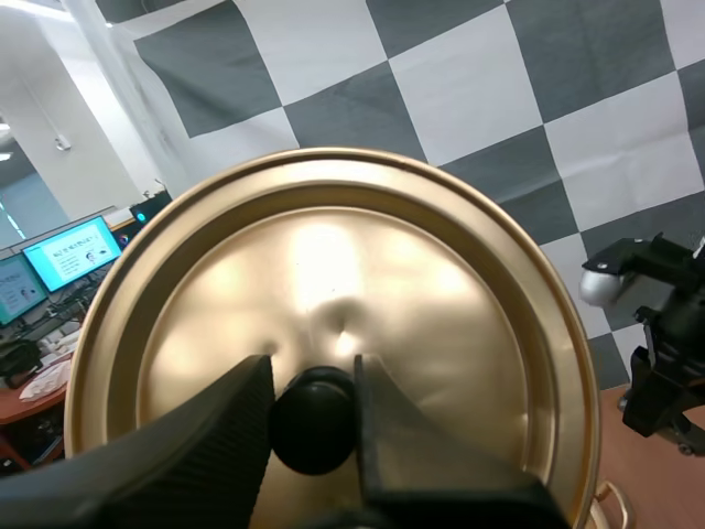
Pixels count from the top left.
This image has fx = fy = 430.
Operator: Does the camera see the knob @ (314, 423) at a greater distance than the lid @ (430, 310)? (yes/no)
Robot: no
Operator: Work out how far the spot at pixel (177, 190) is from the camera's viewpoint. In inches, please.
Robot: 25.2 in
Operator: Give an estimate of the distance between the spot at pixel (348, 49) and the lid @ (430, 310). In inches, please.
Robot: 20.4 in
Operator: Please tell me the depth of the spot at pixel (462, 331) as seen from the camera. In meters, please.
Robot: 0.151 m
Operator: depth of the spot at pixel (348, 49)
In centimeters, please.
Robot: 57.0 cm
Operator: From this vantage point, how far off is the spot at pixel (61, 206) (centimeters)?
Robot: 414.3 cm
